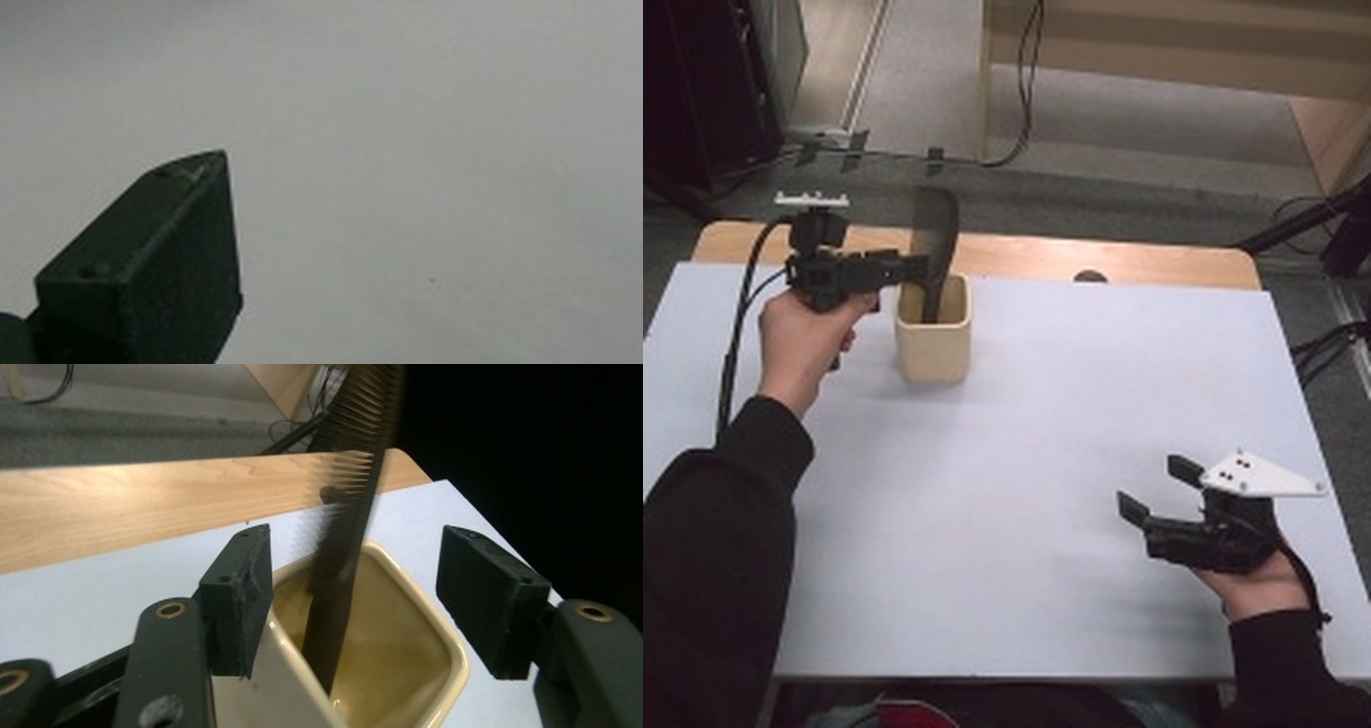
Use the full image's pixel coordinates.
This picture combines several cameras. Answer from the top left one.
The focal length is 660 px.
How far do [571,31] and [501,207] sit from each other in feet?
0.304

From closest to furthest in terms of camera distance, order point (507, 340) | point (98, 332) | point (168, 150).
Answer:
point (98, 332) → point (507, 340) → point (168, 150)

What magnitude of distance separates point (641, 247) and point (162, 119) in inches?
6.78

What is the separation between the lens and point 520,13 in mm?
260

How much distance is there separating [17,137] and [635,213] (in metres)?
0.220

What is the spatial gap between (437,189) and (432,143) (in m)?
0.020

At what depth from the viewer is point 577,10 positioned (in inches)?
10.01

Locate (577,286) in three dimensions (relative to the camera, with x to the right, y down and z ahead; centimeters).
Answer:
(7.1, 2.9, 17.3)

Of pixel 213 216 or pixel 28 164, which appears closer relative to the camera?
pixel 213 216

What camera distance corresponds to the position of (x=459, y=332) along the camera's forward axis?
172 millimetres

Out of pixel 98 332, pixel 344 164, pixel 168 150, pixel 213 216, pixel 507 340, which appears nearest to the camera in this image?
pixel 98 332

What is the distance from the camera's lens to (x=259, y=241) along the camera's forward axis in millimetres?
206

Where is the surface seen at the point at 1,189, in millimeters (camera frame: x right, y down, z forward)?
(-109, 3, 244)

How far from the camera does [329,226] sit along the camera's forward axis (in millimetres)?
205

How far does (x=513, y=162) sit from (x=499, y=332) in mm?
62

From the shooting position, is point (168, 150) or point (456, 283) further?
point (168, 150)

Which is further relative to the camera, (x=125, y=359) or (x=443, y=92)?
(x=443, y=92)

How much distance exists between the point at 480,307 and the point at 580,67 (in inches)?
4.25

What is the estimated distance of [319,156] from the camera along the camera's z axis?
22.6 centimetres

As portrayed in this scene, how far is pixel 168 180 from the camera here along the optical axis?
0.097 metres

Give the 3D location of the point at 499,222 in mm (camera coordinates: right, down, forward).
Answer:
(54, 12, 193)

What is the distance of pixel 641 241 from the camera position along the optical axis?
17.8cm

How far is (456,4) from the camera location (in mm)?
271
